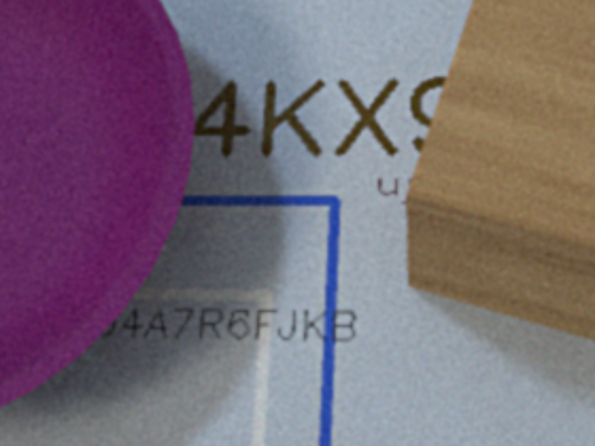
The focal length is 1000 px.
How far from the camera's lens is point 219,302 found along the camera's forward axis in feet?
0.529

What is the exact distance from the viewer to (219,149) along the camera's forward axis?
17.2 centimetres

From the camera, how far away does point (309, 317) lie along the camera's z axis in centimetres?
15.9

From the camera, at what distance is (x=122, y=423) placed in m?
0.155

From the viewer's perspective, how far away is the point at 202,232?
16.6 cm

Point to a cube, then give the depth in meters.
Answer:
[585, 149], 0.124 meters

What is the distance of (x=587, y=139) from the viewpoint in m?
0.125
